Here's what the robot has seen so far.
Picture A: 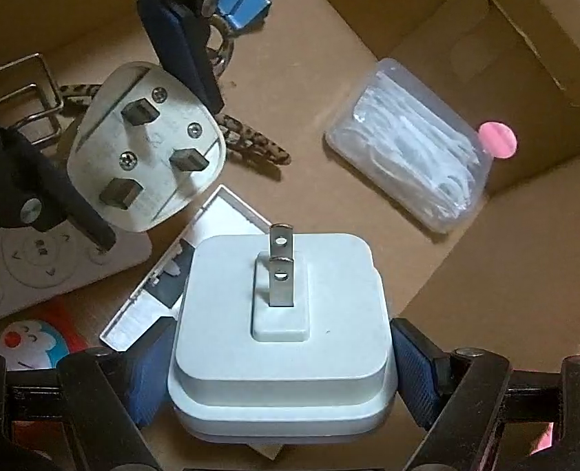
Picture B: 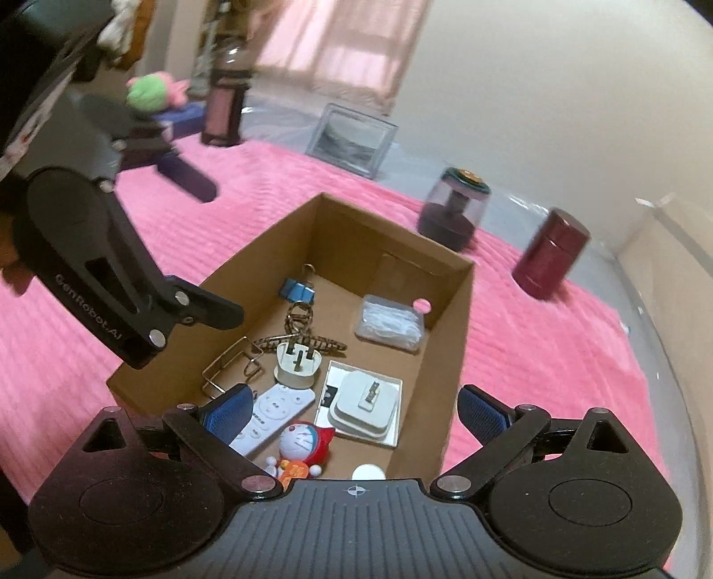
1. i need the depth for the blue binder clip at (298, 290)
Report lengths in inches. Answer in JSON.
{"result_in": 16.7}
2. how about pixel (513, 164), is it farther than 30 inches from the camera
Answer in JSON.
{"result": true}
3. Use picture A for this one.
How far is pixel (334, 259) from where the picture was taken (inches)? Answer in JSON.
{"result_in": 5.7}
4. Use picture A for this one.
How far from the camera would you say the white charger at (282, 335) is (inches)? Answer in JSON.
{"result_in": 4.8}
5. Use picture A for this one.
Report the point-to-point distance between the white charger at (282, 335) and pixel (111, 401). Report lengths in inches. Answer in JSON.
{"result_in": 2.0}
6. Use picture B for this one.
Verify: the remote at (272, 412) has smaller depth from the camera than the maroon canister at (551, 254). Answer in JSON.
{"result": true}
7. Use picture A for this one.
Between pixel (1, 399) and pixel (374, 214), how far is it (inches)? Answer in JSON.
{"result_in": 8.3}
